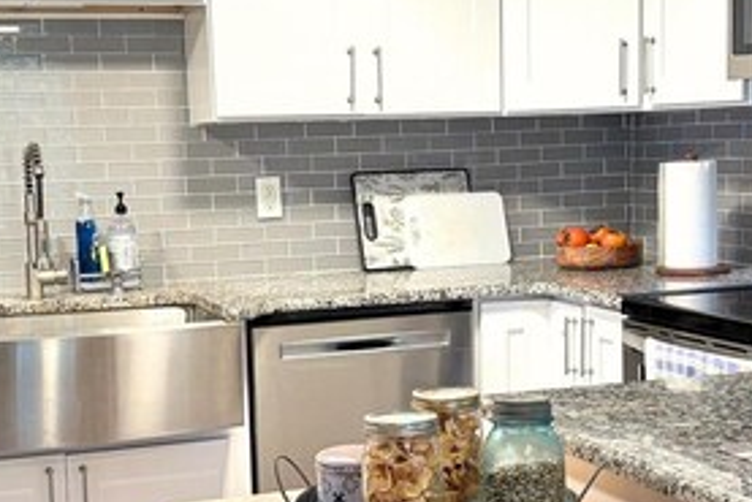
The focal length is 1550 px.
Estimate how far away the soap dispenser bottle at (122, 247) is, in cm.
422.7
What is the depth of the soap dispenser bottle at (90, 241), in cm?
421.1
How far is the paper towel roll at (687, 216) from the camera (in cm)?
419.1
